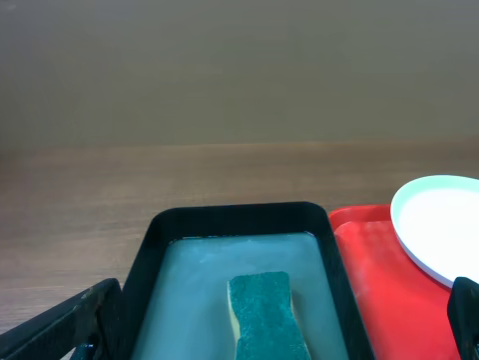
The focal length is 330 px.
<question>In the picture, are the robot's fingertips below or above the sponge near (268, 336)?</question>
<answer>above</answer>
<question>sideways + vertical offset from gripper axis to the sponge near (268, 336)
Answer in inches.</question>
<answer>0.5in to the left, then 5.2in down</answer>
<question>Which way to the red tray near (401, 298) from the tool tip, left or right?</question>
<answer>right</answer>
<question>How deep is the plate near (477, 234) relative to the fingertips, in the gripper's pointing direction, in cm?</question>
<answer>23.4cm</answer>
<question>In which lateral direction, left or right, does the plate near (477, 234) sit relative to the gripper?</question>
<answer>right</answer>
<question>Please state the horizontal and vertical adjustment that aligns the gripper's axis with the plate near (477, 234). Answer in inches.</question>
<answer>8.6in to the right, then 5.7in down</answer>
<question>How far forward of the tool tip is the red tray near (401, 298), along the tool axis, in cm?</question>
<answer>15.0cm</answer>
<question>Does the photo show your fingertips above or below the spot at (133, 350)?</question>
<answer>above</answer>
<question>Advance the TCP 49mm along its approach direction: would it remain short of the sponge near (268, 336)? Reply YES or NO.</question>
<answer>YES</answer>
